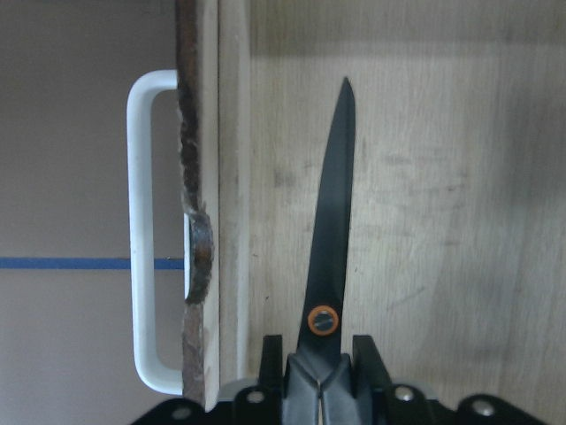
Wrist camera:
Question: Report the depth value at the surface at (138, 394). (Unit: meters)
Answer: About 0.376 m

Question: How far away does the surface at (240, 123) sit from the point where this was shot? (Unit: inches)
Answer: About 8.3 in

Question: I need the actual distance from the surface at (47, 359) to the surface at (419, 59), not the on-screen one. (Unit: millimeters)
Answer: About 389 mm

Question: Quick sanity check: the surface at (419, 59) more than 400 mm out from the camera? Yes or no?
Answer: No

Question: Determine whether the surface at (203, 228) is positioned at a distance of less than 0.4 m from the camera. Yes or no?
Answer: Yes

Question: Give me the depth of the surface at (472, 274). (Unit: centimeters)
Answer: About 24.0 cm

